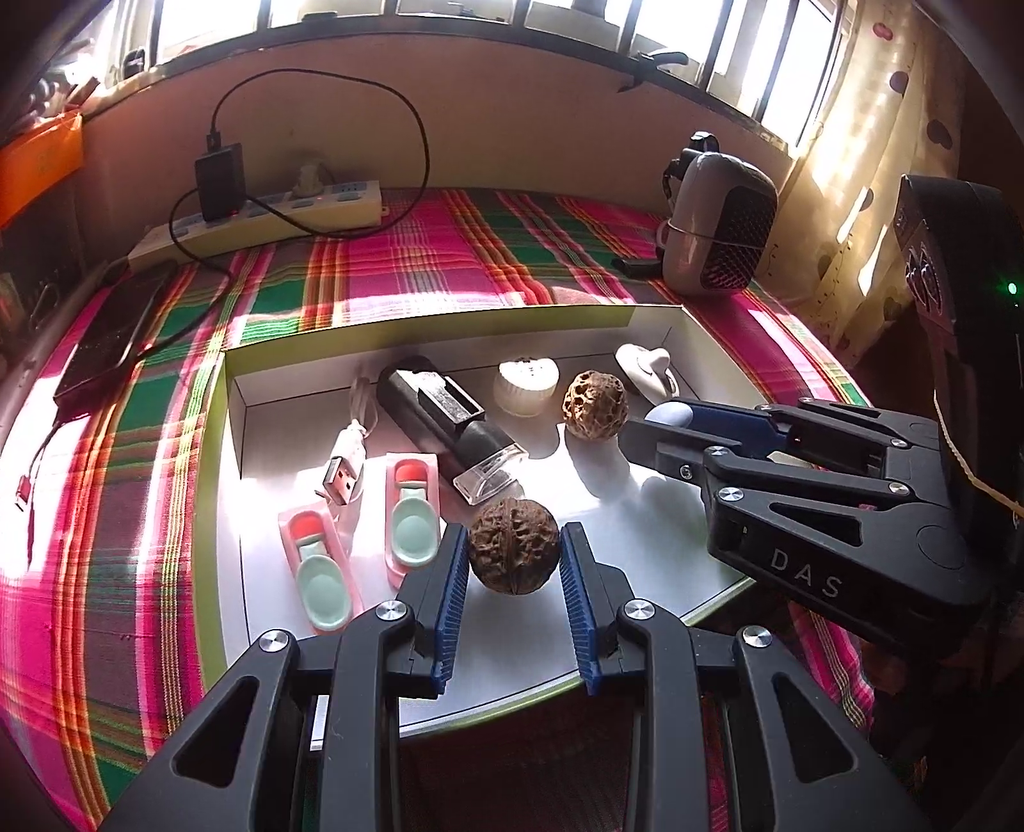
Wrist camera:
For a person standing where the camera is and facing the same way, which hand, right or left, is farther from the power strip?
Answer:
right
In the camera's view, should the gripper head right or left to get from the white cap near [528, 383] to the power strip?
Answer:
left
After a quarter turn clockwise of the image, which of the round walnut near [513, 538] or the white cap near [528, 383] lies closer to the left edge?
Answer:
the round walnut
